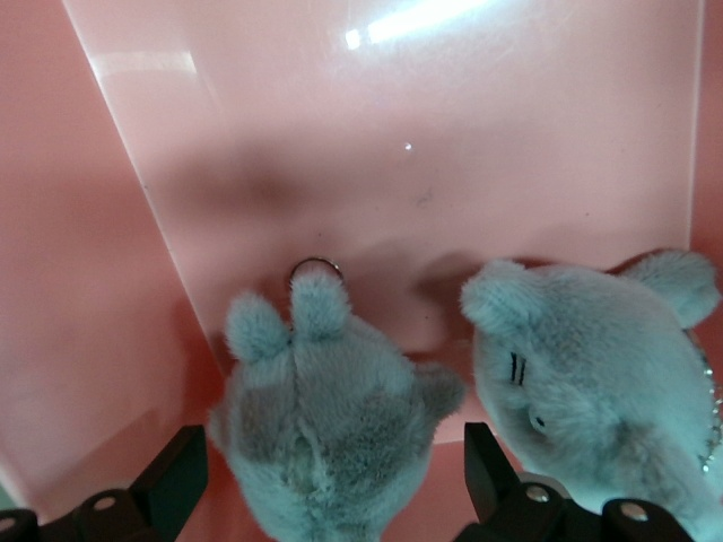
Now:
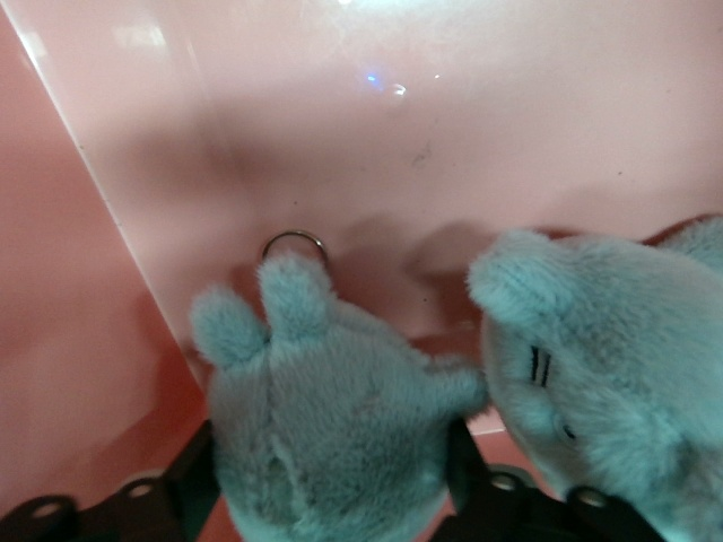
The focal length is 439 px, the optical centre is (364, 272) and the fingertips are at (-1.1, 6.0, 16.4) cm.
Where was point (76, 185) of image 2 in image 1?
[134, 210]
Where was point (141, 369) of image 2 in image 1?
[179, 366]
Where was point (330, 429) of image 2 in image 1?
[347, 414]
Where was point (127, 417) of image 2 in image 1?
[166, 405]
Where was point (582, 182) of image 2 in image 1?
[556, 221]
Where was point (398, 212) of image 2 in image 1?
[405, 244]
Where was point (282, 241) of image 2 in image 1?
[307, 264]
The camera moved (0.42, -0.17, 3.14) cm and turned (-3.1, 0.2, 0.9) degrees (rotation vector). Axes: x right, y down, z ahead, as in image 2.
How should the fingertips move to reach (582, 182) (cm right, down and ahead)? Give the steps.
In image 1: (556, 221)
Lens distortion: small
With the camera's turn undone = (556, 221) rotated by (3.1, -0.2, -0.9) degrees = (555, 194)
Disparity in x = 555 - 582 = -27 px
Pixels from centre = 555 - 364 = 191 px
Depth = (focal length * move right - pixels from centre * move ahead) / disparity = (439 * 0.42 - 191 * 3.14) / (-27) = (184.38 - 599.74) / (-27) = -415.36 / (-27) = 15.4 cm
Right of the camera = (x - centre x) * depth / focal length = (582 - 364) * 15.4 / 439 = 7.6 cm
Down from the camera = (y - centre y) * depth / focal length = (182 - 272) * 15.4 / 439 = -3.2 cm
From the fingertips = (right, down, depth) - fingertips = (7.6, -3.2, 15.4) - (-1.1, 6.0, 16.4) = (8.7, -9.2, -1.0) cm
Between the fingers? no
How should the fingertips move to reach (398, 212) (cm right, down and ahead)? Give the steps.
In image 1: (405, 244)
Lens distortion: small
With the camera's turn undone = (405, 244) rotated by (3.1, -0.2, -0.9) degrees = (403, 219)
Disparity in y = 219 - 212 = 7 px, too small to triangulate
Depth by eye: about 15.3 cm
Right of the camera = (x - centre x) * depth / focal length = (398 - 364) * 15.3 / 439 = 1.2 cm
Down from the camera = (y - centre y) * depth / focal length = (212 - 272) * 15.3 / 439 = -2.1 cm
From the fingertips = (right, down, depth) - fingertips = (1.2, -2.1, 15.3) - (-1.1, 6.0, 16.4) = (2.3, -8.1, -1.1) cm
Between the fingers? no
